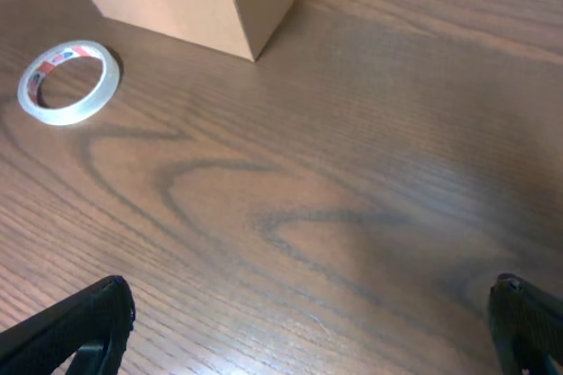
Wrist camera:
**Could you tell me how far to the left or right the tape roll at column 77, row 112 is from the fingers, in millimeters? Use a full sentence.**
Measured sideways from the fingers, the position of the tape roll at column 77, row 112 is 213mm left.

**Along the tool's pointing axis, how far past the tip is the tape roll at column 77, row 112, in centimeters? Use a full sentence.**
Projected onto the approach axis, the distance from the fingertips to the tape roll at column 77, row 112 comes to 25.1cm.

